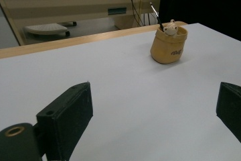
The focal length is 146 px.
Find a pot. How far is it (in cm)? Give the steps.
Pixel: (168, 47)
Opposite edges: (154, 40), (183, 48)
Apparent span = √((183 - 154)² + (48 - 40)²) = 30 px
True span ≈ 7.3 cm
Depth = focal length × true span / apparent span = 146 × 7.3 / 30 = 35.5 cm
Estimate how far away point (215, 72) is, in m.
0.37
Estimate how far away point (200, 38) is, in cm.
53.2
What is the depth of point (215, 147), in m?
0.21
